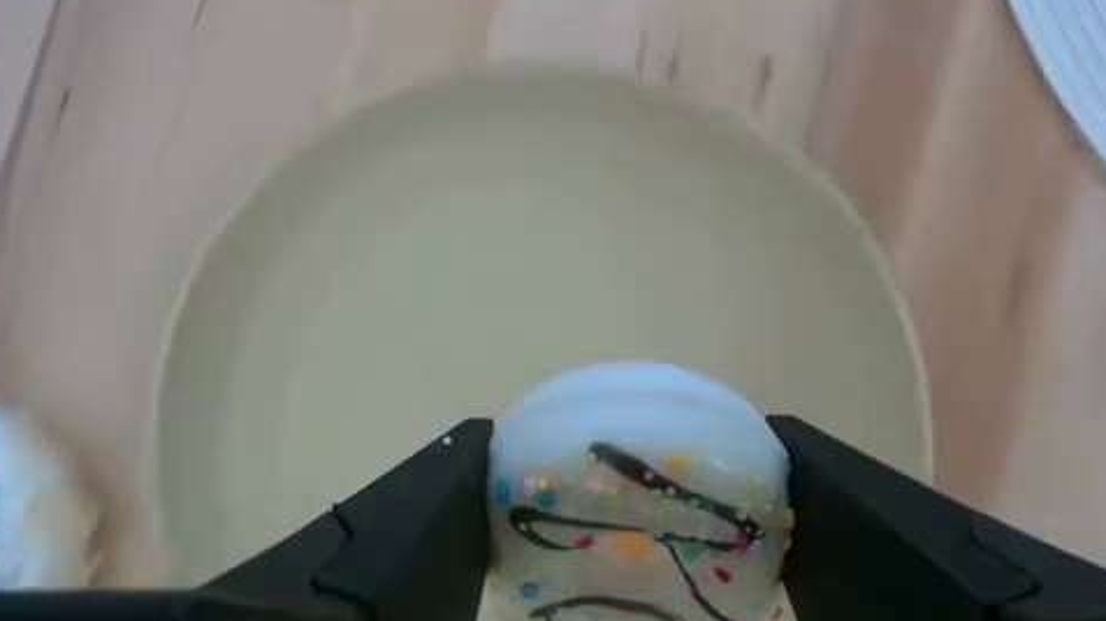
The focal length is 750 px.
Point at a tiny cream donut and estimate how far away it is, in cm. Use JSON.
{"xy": [641, 515], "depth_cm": 8.7}
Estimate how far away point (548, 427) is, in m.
0.090
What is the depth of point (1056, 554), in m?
0.066
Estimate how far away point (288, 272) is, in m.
0.202
